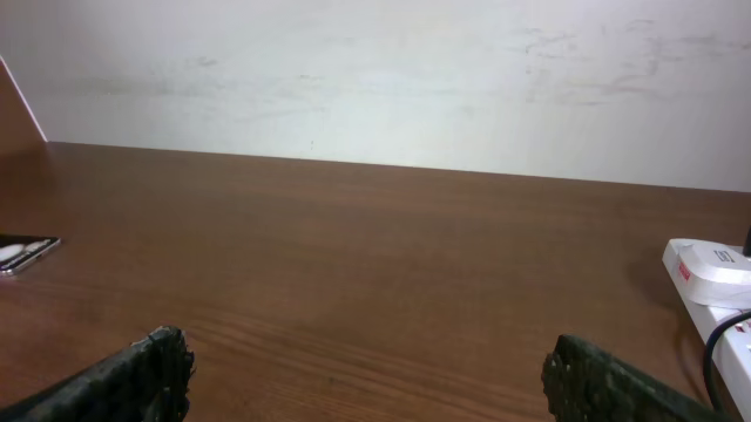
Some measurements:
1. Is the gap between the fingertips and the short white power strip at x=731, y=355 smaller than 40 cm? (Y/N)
Y
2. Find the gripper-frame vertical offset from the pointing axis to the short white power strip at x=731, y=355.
13.0 cm down
